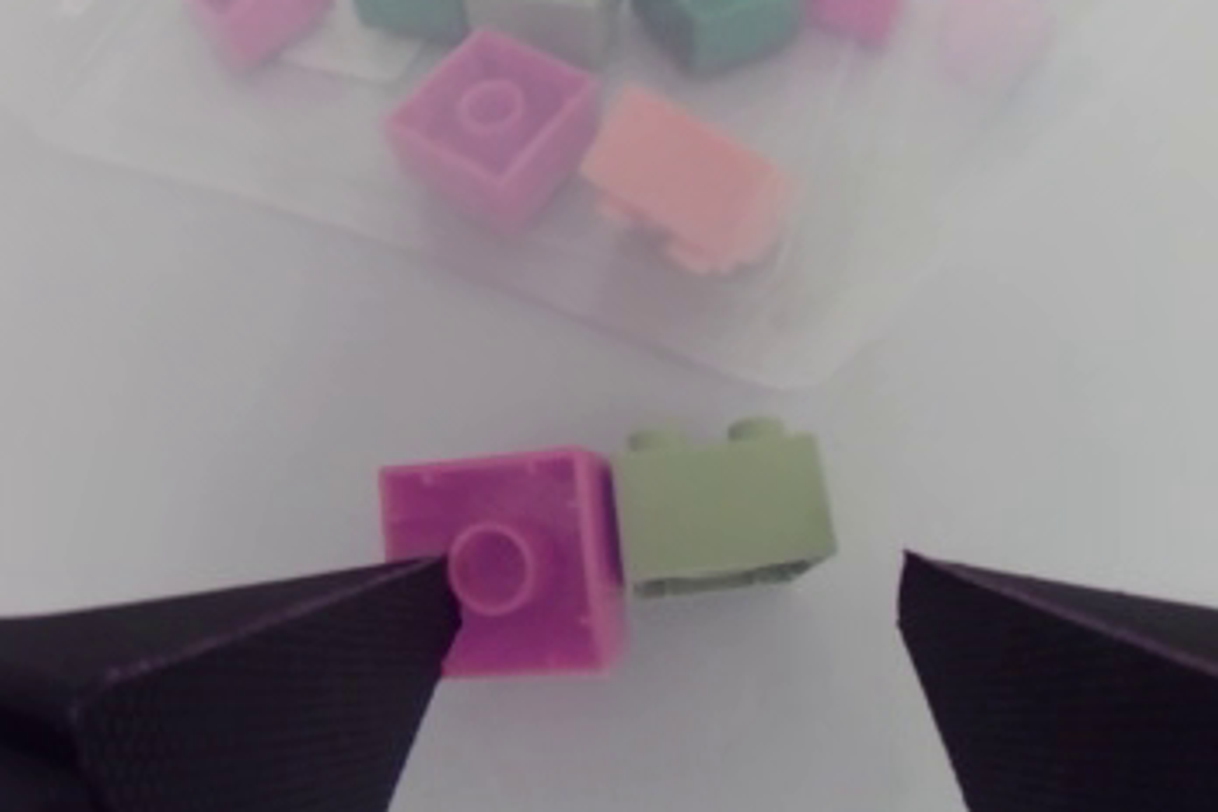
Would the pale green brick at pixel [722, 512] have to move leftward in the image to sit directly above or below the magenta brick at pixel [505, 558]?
Yes.
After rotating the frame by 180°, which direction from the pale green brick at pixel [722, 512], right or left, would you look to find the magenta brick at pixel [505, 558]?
Right.
